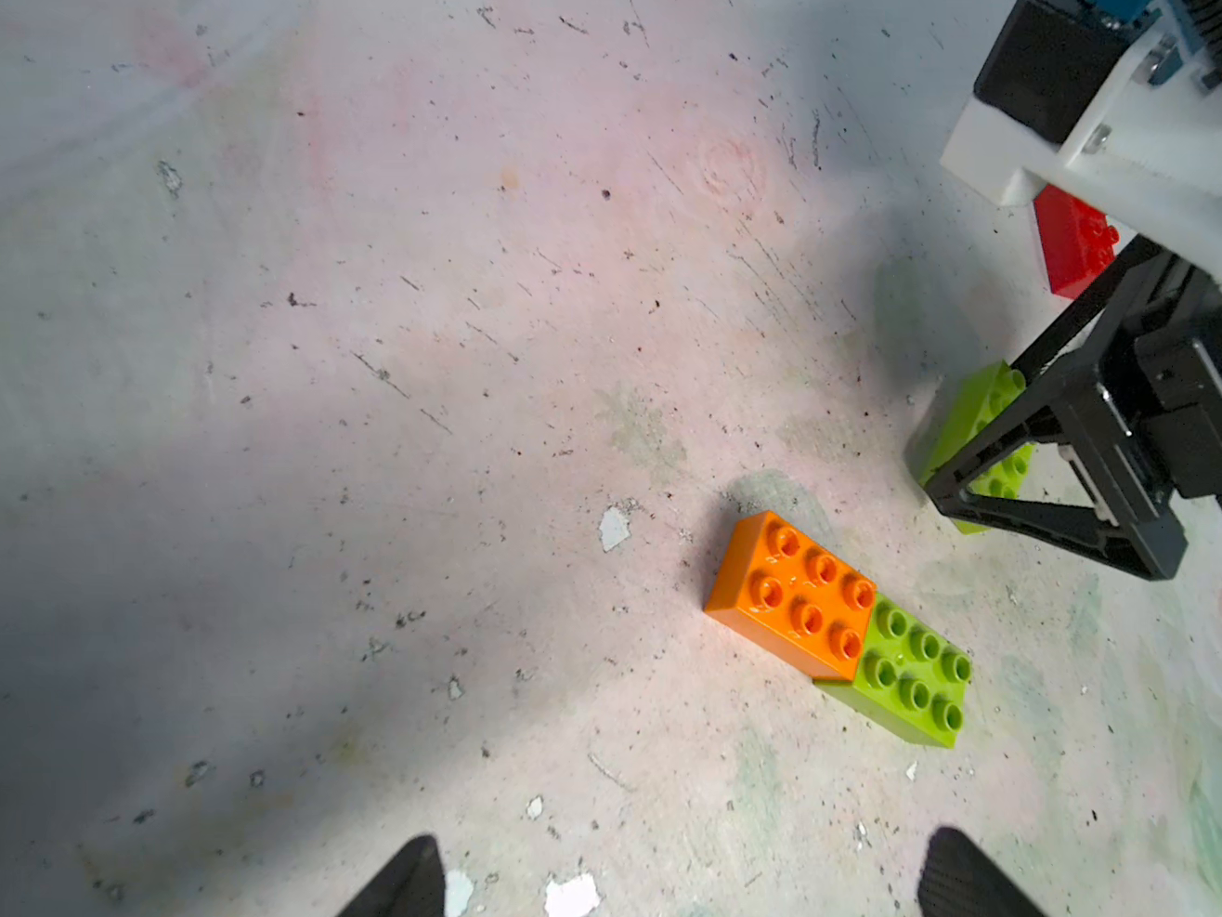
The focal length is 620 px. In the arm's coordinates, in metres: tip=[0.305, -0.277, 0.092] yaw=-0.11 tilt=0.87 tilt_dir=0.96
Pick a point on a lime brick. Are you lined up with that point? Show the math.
Lime brick: pixel (912, 675)
Spot straight below the gripper: (534, 768)
Offset right in the image ~ 0.119 m
Offset up in the image ~ 0.020 m
Image right, in the arm's axes = (cos(yaw), sin(yaw)) = (cos(-0.11), sin(-0.11)) = (0.994, -0.110)
Image up, in the arm's axes = (-sin(yaw), cos(yaw)) = (0.110, 0.994)
Move = offset right * image right + offset up * image up = 0.119 * (0.994, -0.110) + 0.020 * (0.110, 0.994) = (0.120, 0.007) m
Goal = tip + move = (0.305, -0.277) + (0.120, 0.007) = (0.425, -0.270) m
Distance to move = sqrt(0.120**2 + 0.007**2) = 0.120 m
Lined up (within 0.02 m)? 0.120 >= 0.02, so no
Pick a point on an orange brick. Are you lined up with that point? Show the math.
Orange brick: pixel (788, 595)
Spot straight below the gripper: (534, 768)
Offset right in the image ~ 0.068 m
Offset up in the image ~ 0.042 m
Image right, in the arm's axes = (cos(yaw), sin(yaw)) = (cos(-0.11), sin(-0.11)) = (0.994, -0.110)
Image up, in the arm's axes = (-sin(yaw), cos(yaw)) = (0.110, 0.994)
Move = offset right * image right + offset up * image up = 0.068 * (0.994, -0.110) + 0.042 * (0.110, 0.994) = (0.072, 0.034) m
Goal = tip + move = (0.305, -0.277) + (0.072, 0.034) = (0.377, -0.243) m
Distance to move = sqrt(0.072**2 + 0.034**2) = 0.080 m
Lined up (within 0.02 m)? 0.080 >= 0.02, so no
